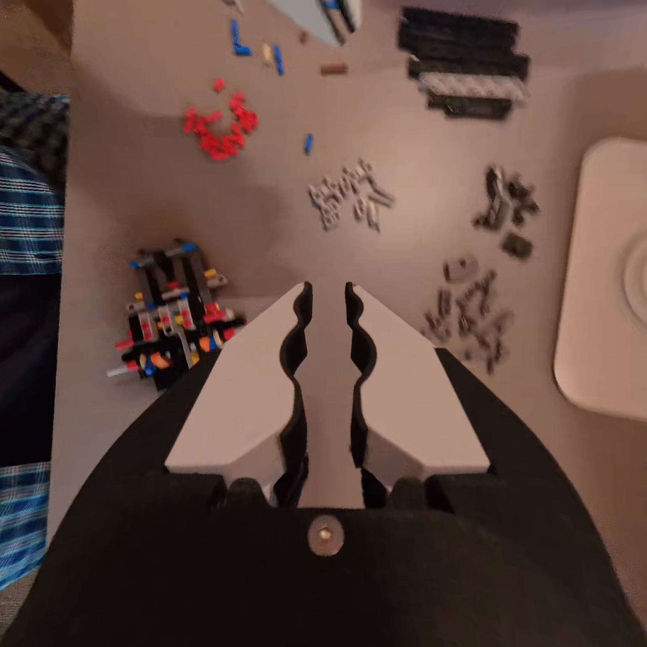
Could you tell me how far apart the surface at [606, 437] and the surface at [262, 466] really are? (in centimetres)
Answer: 31.3 cm
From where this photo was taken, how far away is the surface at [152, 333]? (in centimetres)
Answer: 24.0 cm
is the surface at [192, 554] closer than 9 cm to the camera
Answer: yep
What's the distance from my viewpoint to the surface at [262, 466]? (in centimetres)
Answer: 6.8 cm
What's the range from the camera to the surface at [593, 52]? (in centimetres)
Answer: 27.2 cm
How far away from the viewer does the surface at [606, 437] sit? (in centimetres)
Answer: 25.3 cm
